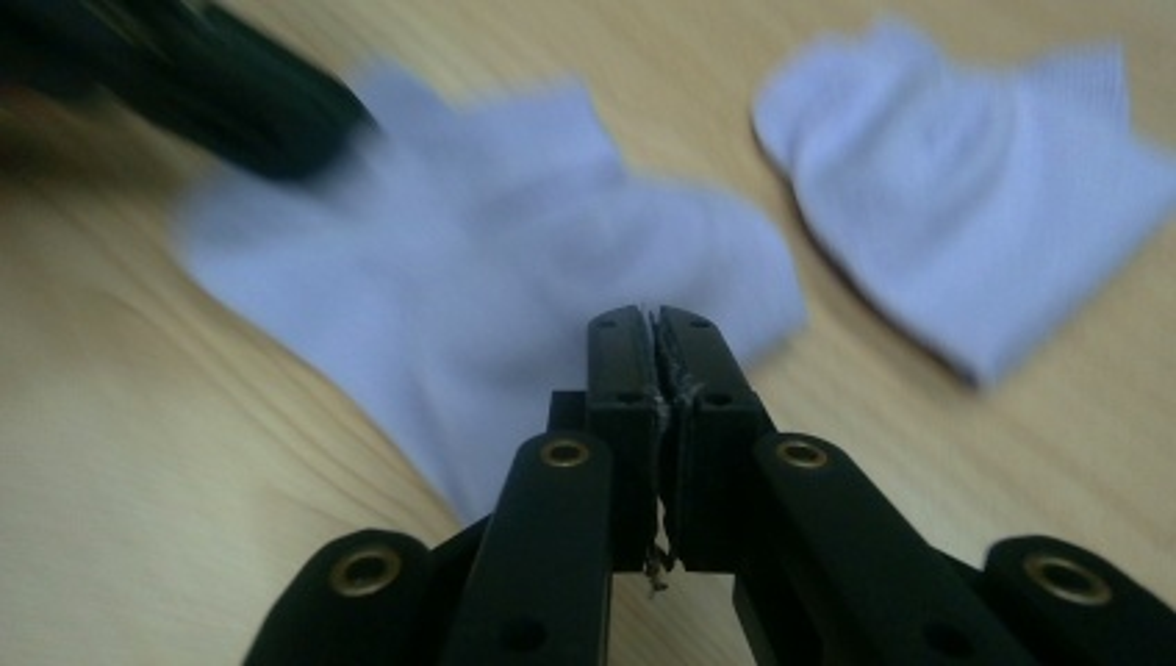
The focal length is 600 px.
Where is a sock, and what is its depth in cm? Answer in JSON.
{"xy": [986, 192], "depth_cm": 14.4}
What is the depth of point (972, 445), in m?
0.137
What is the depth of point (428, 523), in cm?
11.7
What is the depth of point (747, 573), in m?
0.071
